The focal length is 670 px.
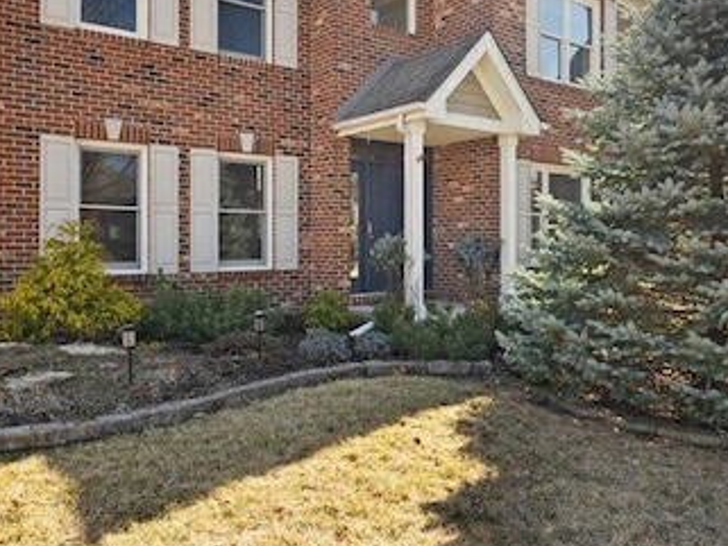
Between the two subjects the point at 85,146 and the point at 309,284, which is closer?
the point at 85,146

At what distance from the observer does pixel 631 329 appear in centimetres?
551

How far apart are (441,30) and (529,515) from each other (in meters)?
9.30

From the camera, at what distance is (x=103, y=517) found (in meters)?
3.96

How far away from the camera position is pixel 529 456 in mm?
4936

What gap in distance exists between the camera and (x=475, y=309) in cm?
806

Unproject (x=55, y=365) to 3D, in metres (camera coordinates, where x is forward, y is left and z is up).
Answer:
(6.64, 2.96, -0.86)

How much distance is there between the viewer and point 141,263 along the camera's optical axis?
9.03 m

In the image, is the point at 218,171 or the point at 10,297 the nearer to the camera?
the point at 10,297

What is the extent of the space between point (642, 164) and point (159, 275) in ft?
19.6

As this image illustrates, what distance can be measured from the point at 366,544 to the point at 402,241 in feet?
19.8

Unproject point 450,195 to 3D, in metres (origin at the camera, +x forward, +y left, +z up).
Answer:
(11.58, -1.50, 1.38)

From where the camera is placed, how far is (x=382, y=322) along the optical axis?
27.0 feet

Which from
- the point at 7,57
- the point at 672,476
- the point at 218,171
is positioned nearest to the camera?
the point at 672,476

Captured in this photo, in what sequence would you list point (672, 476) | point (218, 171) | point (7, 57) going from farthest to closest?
point (218, 171) > point (7, 57) > point (672, 476)

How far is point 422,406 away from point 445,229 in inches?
242

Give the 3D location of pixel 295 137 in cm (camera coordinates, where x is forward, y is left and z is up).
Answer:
(1038, 107, 217)

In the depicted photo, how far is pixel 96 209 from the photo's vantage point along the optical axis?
28.8 feet

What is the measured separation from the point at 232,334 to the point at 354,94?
4.50m

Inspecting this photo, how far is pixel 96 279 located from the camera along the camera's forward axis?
7967 mm

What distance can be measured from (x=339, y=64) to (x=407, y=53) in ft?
5.36

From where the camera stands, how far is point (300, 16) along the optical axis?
10.4m

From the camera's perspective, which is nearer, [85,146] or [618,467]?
[618,467]
